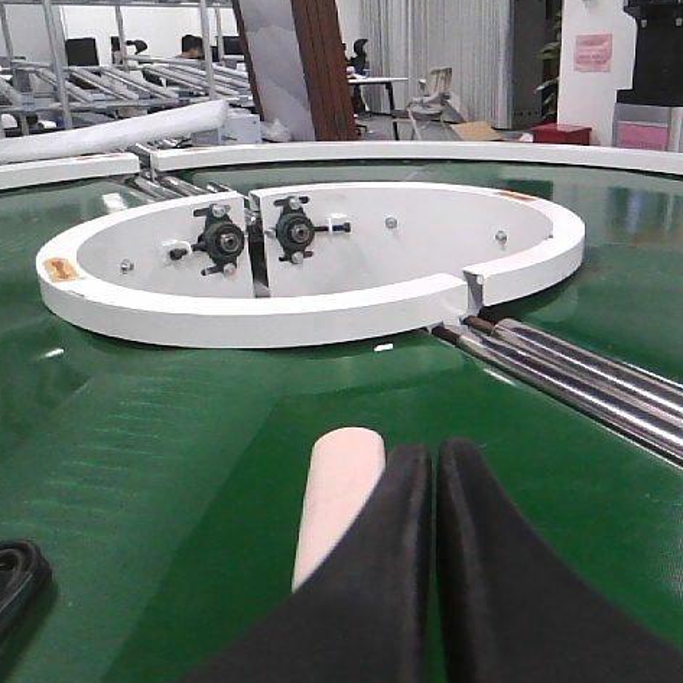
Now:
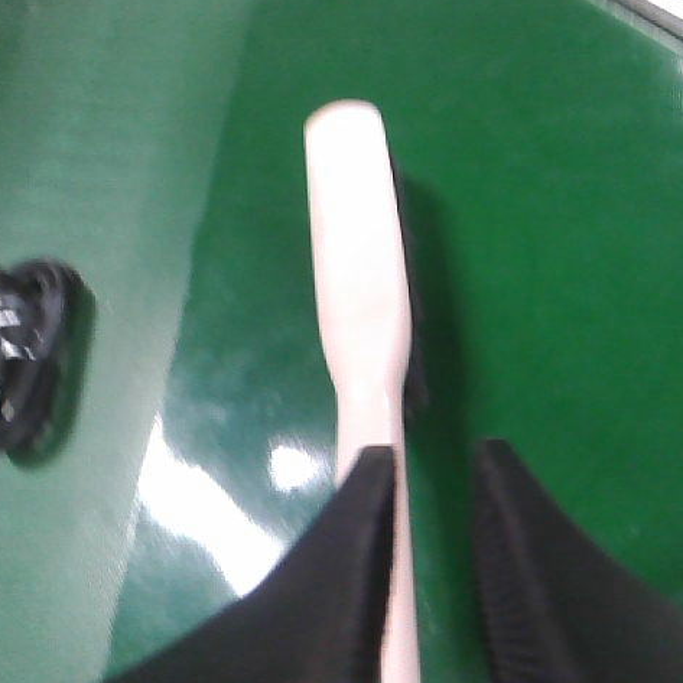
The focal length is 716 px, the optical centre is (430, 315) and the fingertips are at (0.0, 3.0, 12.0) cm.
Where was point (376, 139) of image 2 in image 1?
[374, 449]
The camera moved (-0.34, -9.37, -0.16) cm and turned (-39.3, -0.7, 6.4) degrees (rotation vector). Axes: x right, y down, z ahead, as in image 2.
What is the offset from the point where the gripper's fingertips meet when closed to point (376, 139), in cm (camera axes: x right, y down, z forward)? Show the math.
Same point in image 1: (374, 449)
Lens distortion: small
Without the rotation = (374, 449) rotated by (39.3, 0.7, -6.4) degrees = (363, -70)
Parallax in y = -70 - 139 = -209 px
Pixels from centre = -70 - 315 = -385 px
Depth = (focal length * move down - pixels from centre * move ahead) / parallax = (716 * (-9.37) - (-385) * (-0.16)) / (-209) = (-6708.92 - 61.6) / (-209) = -6770.52 / (-209) = 32.4 cm
Right of the camera = (x - centre x) * depth / focal length = (376 - 430) * 32.4 / 716 = -2.4 cm
Down from the camera = (y - centre y) * depth / focal length = (139 - 315) * 32.4 / 716 = -8.0 cm
From the fingertips = (right, down, depth) - fingertips = (-2.4, -8.0, 32.4) - (0.0, 3.0, 12.0) = (-2.4, -11.0, 20.4) cm
Between the fingers? no
